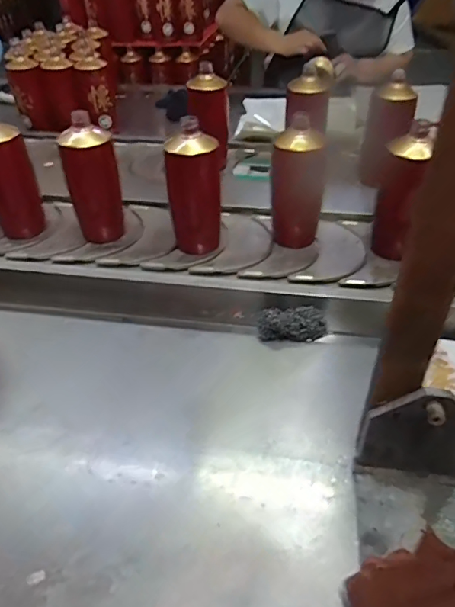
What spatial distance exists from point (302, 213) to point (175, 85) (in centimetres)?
95.1

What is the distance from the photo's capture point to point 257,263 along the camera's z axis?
2.310 ft

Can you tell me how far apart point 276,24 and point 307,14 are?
0.100m

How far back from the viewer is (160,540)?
424mm

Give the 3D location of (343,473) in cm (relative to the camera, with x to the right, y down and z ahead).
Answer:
(11.8, 17.2, 46.4)

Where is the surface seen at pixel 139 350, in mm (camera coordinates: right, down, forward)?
(-118, 62, 612)

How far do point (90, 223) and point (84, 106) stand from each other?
48.6 centimetres

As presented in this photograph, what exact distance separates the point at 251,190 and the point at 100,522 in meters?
0.686

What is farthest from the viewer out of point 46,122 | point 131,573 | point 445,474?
point 46,122

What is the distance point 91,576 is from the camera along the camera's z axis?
16.01 inches

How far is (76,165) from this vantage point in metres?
0.672

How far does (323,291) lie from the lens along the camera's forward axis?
0.644 meters

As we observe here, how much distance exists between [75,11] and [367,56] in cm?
89.6

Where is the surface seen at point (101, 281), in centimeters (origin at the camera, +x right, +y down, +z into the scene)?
(-19.1, -3.3, 69.6)

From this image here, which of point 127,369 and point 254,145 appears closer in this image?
point 127,369

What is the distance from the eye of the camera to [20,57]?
3.498 ft

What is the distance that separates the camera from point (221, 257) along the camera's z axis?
0.733 meters

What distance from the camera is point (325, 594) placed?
1.278 feet

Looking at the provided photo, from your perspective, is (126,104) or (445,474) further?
(126,104)

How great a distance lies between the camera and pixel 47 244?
2.539 feet

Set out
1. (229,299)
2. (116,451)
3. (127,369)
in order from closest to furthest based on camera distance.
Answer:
(116,451), (127,369), (229,299)

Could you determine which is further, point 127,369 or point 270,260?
point 270,260
